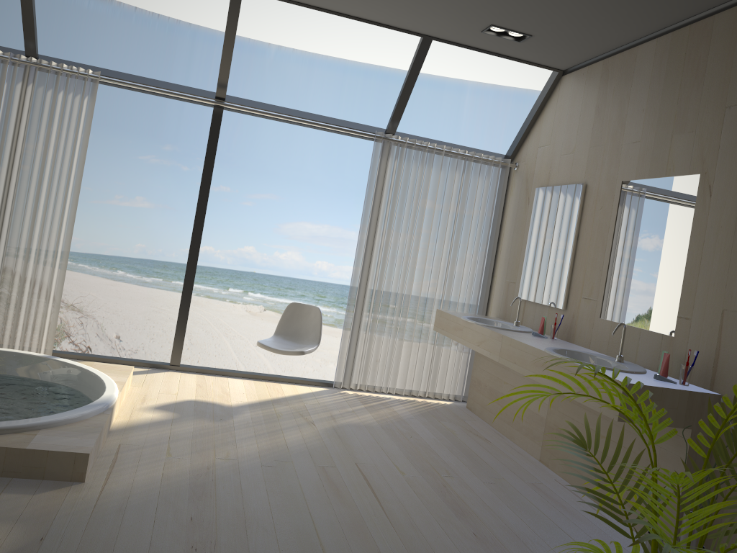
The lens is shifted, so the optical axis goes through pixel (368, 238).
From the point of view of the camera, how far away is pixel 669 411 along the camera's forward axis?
2905 mm

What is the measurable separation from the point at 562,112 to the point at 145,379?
3618 millimetres

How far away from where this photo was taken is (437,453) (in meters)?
3.91

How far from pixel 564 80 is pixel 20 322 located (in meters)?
4.36

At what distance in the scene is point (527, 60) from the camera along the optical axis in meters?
4.78

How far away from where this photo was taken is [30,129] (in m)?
4.48

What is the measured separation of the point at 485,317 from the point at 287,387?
65.7 inches

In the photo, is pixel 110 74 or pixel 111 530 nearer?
pixel 111 530

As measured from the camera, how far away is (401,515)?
2.91 meters

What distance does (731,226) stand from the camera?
3.08 m

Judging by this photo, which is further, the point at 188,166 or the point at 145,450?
the point at 188,166

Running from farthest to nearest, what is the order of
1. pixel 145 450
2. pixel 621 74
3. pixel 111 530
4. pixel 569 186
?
pixel 569 186
pixel 621 74
pixel 145 450
pixel 111 530

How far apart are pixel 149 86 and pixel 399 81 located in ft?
37.3

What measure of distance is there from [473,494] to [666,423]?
1.99 m

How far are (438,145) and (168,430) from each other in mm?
3030

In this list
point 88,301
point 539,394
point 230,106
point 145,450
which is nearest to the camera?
point 539,394

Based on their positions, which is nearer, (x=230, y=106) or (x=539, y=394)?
(x=539, y=394)

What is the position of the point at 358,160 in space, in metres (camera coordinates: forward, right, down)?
(15.40, -0.25, -1.89)

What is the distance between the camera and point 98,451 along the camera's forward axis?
3039 millimetres

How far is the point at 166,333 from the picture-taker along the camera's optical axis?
14.7 metres

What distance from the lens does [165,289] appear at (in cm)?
1464

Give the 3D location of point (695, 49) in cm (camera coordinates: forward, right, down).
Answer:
(353, 181, -104)

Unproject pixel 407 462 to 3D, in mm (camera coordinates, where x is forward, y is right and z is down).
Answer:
(3647, 220, 1284)
